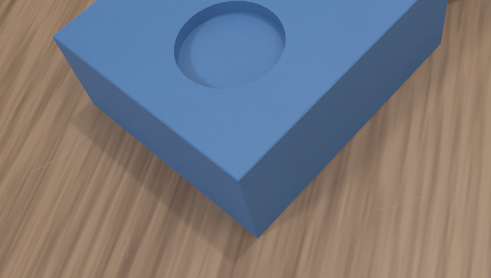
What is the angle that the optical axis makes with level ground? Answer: 57 deg
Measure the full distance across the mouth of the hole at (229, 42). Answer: 0.04 m
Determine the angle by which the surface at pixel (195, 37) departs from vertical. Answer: 90 deg
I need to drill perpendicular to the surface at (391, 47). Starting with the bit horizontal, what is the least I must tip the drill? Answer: 0 deg
